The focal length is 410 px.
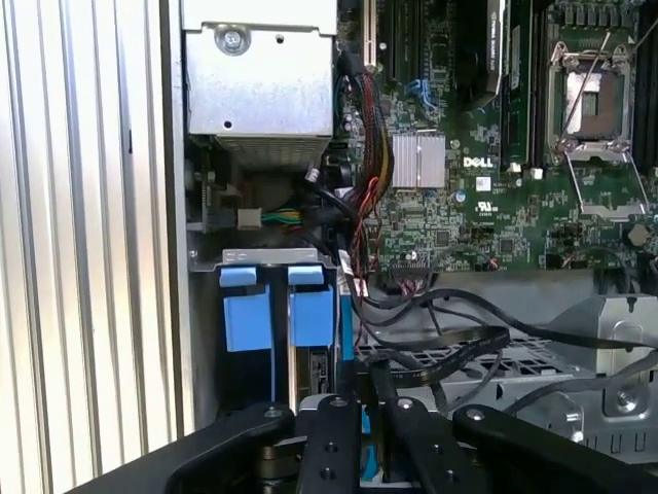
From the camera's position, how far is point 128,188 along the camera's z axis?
12.82 inches

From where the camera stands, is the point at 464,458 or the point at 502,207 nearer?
the point at 464,458

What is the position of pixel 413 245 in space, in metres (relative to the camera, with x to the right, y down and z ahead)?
(0.071, -0.006, 0.339)

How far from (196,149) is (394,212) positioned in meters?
0.18

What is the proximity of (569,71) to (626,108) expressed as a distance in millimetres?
65

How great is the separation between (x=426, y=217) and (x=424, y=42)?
14.0cm

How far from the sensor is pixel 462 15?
12.20 inches

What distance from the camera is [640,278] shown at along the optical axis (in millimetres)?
366

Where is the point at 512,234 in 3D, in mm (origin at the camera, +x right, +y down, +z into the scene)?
(160, -16, 352)

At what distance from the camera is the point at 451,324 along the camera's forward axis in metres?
0.36

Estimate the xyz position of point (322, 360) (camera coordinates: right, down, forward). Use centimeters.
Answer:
(-0.3, 5.4, 20.3)

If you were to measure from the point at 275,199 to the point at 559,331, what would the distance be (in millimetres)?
242

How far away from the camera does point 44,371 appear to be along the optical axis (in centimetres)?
32.4

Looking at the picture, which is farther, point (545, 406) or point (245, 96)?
point (545, 406)

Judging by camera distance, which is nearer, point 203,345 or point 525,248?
point 203,345

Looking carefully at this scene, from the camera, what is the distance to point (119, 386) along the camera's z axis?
33.4cm

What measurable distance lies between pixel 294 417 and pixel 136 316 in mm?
273

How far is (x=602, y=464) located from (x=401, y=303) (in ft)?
0.84

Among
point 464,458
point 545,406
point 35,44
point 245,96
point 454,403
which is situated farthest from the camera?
point 35,44

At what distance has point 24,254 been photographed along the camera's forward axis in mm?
316

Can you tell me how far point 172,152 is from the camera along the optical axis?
0.17m

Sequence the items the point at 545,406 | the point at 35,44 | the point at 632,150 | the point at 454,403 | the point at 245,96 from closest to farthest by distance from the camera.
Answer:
1. the point at 245,96
2. the point at 545,406
3. the point at 454,403
4. the point at 35,44
5. the point at 632,150

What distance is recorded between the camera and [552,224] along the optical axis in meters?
0.36
